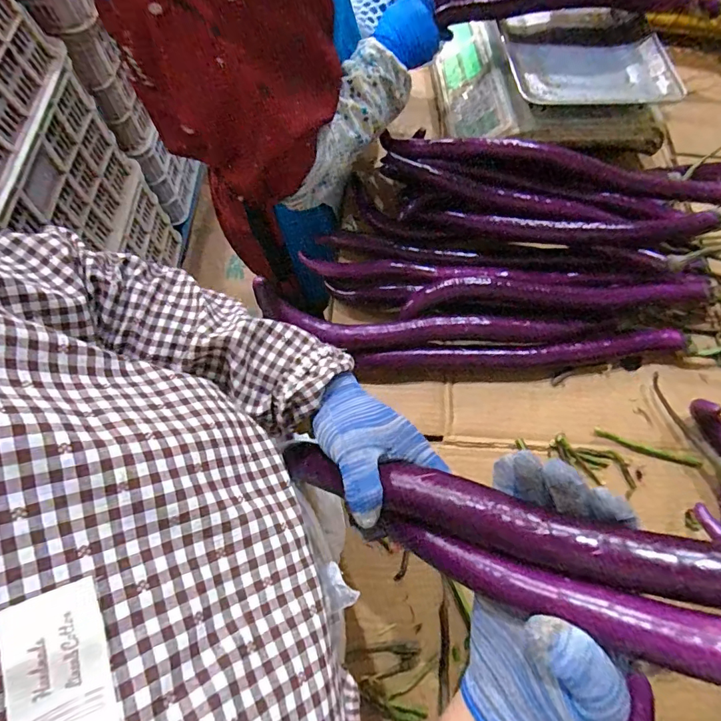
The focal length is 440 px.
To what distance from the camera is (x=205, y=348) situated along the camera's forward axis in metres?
0.32

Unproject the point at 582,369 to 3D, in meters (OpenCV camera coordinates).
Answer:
(0.285, 0.008, 0.558)

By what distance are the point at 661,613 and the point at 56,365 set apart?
319 millimetres

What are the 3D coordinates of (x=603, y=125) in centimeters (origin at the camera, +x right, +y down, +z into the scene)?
(35.5, -34.5, 60.2)

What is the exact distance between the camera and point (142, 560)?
20.6 centimetres

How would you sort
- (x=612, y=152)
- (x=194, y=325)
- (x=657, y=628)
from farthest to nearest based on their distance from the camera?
(x=612, y=152), (x=194, y=325), (x=657, y=628)

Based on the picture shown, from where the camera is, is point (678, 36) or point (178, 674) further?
point (678, 36)

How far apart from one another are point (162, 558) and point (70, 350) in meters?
0.12

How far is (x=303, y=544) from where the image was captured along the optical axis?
25.5 centimetres

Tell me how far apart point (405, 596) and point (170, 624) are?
334 millimetres

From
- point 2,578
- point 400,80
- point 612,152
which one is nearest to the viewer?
point 2,578

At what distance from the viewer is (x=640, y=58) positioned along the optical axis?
606 mm

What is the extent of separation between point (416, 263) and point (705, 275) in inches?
15.30

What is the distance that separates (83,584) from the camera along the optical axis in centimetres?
18.7

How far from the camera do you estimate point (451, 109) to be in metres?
0.68

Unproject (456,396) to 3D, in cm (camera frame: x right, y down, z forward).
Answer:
(12.1, 4.1, 55.3)

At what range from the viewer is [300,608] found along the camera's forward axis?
0.24m

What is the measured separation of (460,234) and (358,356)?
227mm

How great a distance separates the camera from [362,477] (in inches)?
11.64

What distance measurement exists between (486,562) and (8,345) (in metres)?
0.28

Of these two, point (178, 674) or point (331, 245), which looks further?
point (331, 245)

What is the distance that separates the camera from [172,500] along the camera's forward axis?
21.7 cm

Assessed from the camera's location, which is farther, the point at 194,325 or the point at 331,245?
the point at 331,245
